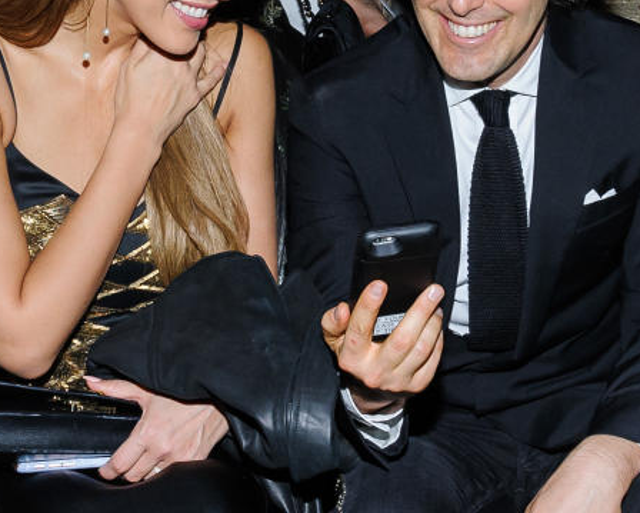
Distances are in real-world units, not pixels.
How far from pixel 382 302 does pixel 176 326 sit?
387mm

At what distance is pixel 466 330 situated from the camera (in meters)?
1.93

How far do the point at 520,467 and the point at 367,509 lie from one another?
0.96 ft

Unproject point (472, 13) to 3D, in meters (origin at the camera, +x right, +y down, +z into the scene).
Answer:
(0.20, -0.32, 1.80)

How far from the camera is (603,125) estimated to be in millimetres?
1871

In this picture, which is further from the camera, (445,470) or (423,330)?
(445,470)

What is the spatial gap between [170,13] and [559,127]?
21.9 inches

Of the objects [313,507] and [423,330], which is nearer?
[423,330]

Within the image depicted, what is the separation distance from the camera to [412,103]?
74.6 inches

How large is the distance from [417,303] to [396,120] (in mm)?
478

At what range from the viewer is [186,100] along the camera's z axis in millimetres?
1926

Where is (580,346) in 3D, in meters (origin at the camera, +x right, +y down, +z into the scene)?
(0.37, 0.13, 1.94)

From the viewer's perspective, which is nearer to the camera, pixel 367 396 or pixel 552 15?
pixel 367 396

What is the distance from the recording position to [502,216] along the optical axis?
186cm

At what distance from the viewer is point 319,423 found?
1645mm

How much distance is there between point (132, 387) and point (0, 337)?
18cm

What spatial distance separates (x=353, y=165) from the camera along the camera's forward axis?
6.23ft

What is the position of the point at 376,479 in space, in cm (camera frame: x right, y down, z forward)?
(7, 28, 177)

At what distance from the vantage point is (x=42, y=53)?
1.93 meters

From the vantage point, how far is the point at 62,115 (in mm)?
1930

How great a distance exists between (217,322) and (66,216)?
0.29 m
